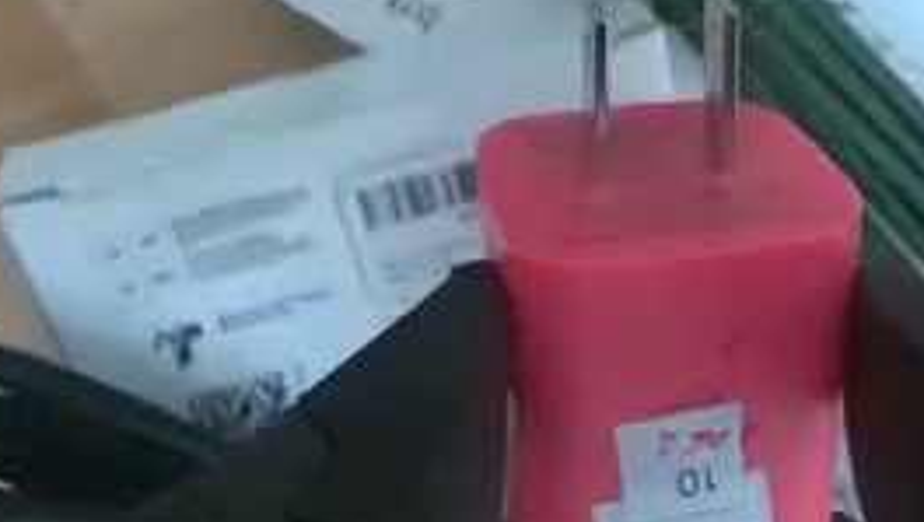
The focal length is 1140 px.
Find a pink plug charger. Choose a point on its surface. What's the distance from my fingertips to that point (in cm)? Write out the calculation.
Where the fingertips would meet: at (678, 306), depth ≈ 10.9 cm
Pink plug charger: at (670, 208), depth ≈ 10.0 cm
Ahead = object depth - fingertip depth = 10.0 - 10.9 = -0.9 cm
Right of the fingertips ≈ -0.2 cm
Down from the fingertips ≈ -1.0 cm
Straight-line distance = sqrt(ahead^2 + right^2 + down^2) = sqrt((-0.9)^2 + (-0.2)^2 + (-1.0)^2) = 1.4 cm
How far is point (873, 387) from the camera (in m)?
0.09
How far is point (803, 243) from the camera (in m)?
0.10
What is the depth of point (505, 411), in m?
0.10
